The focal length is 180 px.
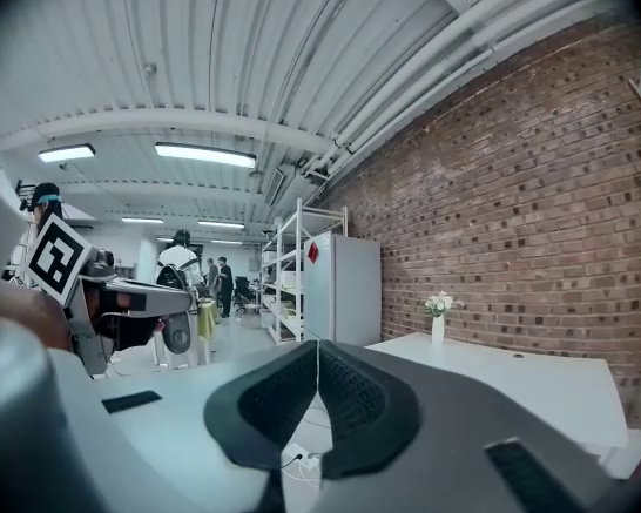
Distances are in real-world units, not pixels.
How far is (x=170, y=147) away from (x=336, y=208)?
86.32 inches

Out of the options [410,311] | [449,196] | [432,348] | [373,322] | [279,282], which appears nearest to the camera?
[432,348]

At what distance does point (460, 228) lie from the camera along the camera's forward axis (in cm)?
98.4

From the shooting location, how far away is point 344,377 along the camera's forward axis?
0.082m

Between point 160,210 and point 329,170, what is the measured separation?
16.277 feet

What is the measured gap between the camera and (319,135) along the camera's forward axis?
6.673 feet

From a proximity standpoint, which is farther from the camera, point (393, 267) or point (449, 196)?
point (393, 267)

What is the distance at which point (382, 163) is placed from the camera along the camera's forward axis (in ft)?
5.483

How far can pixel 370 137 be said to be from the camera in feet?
5.004

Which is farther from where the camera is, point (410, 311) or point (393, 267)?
point (393, 267)

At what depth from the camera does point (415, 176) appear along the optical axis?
1.317 m

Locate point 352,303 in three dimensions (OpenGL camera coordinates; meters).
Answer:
(0.257, -0.374, -1.376)

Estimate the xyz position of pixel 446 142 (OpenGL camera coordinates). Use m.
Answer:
(0.937, 0.851, -1.030)

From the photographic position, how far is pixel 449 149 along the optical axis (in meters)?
1.021

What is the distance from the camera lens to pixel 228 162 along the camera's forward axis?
1.847 meters

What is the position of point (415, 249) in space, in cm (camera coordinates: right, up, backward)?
(74.9, 5.7, -131.5)

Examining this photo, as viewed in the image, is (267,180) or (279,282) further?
(267,180)

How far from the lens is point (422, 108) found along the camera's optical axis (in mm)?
1147

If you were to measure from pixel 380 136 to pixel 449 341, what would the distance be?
75.15 inches

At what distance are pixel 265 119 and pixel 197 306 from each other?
2385 mm

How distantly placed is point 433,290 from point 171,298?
1401 millimetres

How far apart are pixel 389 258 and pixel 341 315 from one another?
68.3 cm

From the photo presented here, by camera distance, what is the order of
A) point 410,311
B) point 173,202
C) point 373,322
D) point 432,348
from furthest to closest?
point 173,202, point 373,322, point 410,311, point 432,348
